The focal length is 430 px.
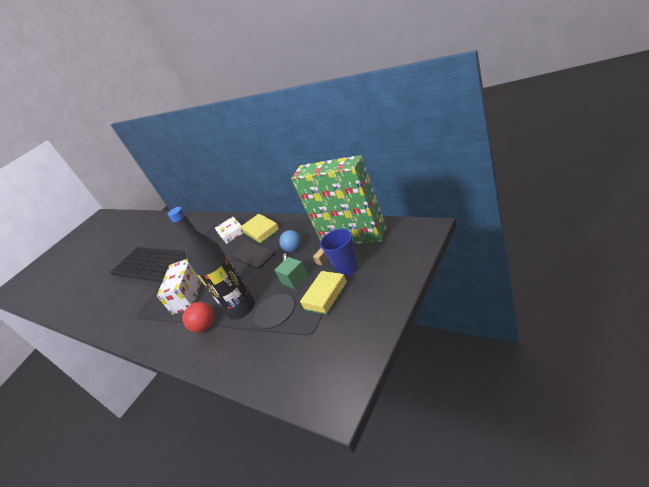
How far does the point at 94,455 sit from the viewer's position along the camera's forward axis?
203.4 cm

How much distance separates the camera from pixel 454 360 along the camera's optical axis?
1.736 meters

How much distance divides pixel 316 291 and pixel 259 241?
1.185ft

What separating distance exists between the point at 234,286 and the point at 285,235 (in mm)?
214

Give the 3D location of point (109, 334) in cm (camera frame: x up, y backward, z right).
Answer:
(-25.1, -117.4, -59.5)

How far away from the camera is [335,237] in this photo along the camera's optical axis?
1007 millimetres

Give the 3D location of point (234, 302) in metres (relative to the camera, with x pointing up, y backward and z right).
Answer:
(-0.138, -0.992, -0.209)

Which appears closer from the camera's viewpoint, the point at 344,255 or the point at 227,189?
the point at 344,255

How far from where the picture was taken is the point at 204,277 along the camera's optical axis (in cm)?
94.2

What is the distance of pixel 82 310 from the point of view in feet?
4.351

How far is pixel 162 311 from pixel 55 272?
0.762 m

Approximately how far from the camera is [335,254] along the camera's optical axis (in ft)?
3.115

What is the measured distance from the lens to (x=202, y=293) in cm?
115.8

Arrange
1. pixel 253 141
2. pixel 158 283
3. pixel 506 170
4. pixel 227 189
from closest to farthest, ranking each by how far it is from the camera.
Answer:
pixel 158 283 < pixel 253 141 < pixel 227 189 < pixel 506 170

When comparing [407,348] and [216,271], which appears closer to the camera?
[216,271]

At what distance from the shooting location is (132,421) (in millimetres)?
2114

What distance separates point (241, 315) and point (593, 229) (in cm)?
178.4

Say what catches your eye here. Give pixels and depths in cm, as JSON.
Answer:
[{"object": "cup", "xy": [342, 255], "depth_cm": 95.3}, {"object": "bottle", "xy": [213, 268], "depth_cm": 93.1}, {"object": "ball", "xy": [290, 240], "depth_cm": 111.7}, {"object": "coaster", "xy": [274, 310], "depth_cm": 99.0}]
